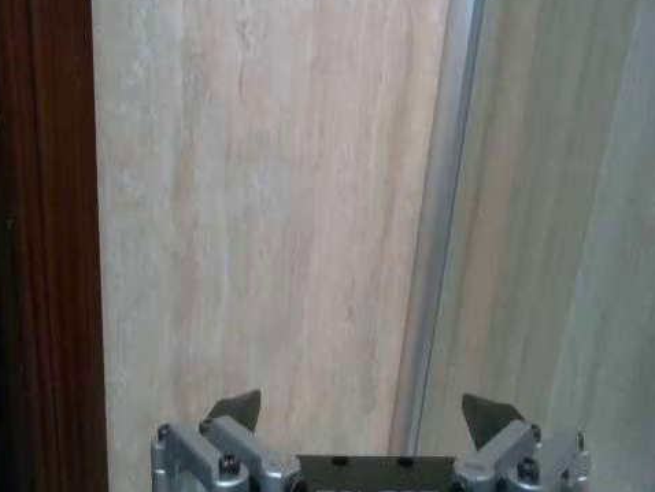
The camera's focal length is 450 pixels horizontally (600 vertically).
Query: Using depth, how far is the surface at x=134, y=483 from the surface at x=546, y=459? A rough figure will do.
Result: Roughly 19 in.
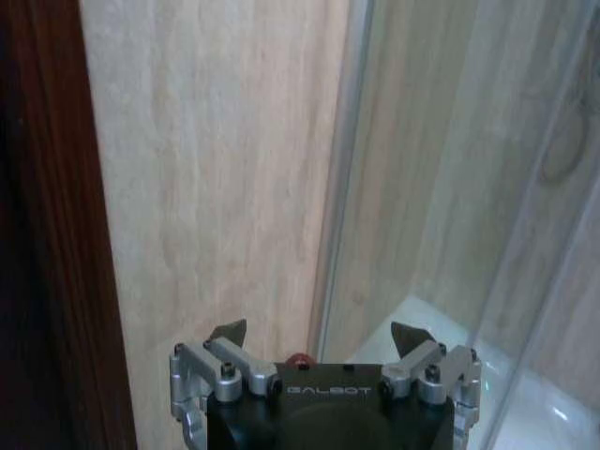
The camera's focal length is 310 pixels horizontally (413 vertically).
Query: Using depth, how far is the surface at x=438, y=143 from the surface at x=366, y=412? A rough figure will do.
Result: Roughly 22 in.
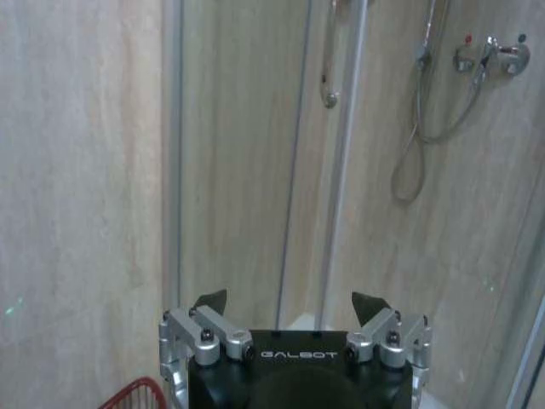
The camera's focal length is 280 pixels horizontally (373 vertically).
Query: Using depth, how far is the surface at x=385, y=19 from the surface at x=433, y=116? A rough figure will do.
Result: Roughly 14 in.
